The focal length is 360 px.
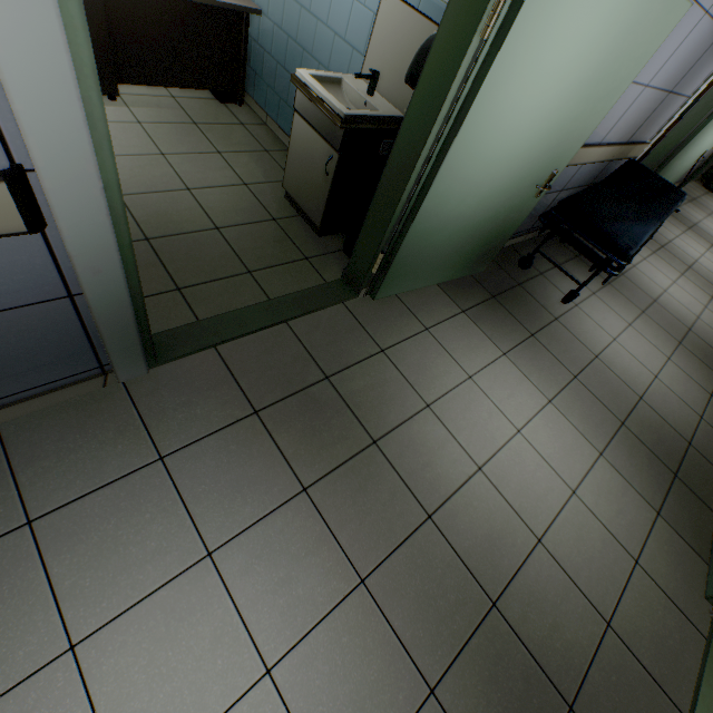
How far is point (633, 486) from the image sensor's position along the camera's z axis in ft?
8.44

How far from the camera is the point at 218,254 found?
2.59 metres

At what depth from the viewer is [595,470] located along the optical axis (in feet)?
8.34

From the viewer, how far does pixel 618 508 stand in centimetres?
241

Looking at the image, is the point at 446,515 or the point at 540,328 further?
the point at 540,328

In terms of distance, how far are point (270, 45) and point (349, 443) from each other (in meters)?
3.89

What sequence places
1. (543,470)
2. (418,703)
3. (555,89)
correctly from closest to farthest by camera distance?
(418,703), (555,89), (543,470)

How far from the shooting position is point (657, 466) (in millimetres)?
2775

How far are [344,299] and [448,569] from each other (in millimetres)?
1847

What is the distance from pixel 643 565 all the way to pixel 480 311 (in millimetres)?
2081

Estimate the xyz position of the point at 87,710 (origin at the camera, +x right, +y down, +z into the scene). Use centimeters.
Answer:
(-91, 119, 120)

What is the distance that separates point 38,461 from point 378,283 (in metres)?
2.16

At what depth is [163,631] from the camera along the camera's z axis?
137cm

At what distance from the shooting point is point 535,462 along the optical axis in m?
2.41

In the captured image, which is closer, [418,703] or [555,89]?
[418,703]

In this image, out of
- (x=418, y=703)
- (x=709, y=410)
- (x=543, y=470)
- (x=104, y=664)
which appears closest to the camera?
(x=104, y=664)

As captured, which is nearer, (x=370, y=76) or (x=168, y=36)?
(x=370, y=76)

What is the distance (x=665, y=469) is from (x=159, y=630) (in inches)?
137

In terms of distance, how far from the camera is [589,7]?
164 cm

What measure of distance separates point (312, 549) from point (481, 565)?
92cm

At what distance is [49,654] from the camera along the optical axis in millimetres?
1245

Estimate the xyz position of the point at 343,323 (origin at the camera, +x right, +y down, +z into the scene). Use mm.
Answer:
(-93, -239, 2590)

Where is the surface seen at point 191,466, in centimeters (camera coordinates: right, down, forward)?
(-80, 53, 173)
